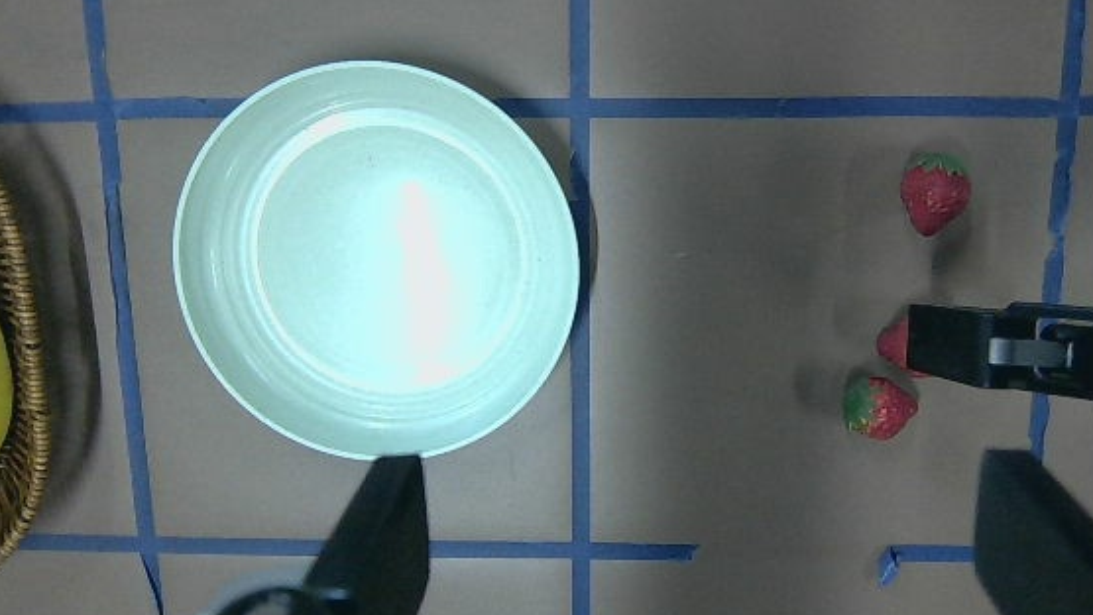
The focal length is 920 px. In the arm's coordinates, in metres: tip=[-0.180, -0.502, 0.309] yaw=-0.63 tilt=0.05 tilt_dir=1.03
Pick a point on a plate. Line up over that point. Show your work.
Plate: at (374, 242)
Going straight down, the gripper lands at: (673, 240)
Error right in the picture ≈ -0.150 m
Error up in the picture ≈ 0.001 m
Picture right, in the arm's axes = (cos(yaw), sin(yaw)) = (cos(-0.63), sin(-0.63)) = (0.808, -0.589)
Picture up, in the arm's axes = (-sin(yaw), cos(yaw)) = (0.589, 0.808)
Move = error right * picture right + error up * picture up = -0.150 * (0.808, -0.589) + 0.001 * (0.589, 0.808) = (-0.121, 0.089) m
Target = tip + move = (-0.180, -0.502) + (-0.121, 0.089) = (-0.301, -0.413) m
Distance to move = sqrt((-0.121)^2 + 0.089^2) = 0.150 m
Lined up before moving (within 0.02 m)? 0.150 >= 0.02, so no
